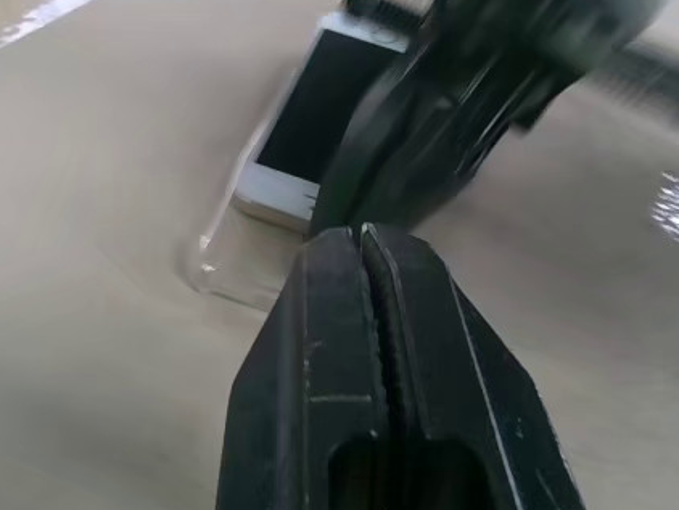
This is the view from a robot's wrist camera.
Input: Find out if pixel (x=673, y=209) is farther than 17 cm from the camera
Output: Yes
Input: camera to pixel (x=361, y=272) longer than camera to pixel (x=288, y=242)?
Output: No
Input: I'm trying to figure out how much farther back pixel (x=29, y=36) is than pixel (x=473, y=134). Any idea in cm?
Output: 7.4
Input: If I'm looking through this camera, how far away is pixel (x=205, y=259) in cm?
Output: 18.6
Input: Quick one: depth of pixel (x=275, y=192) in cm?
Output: 20.1
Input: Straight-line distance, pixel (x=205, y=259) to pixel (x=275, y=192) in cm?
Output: 3.2
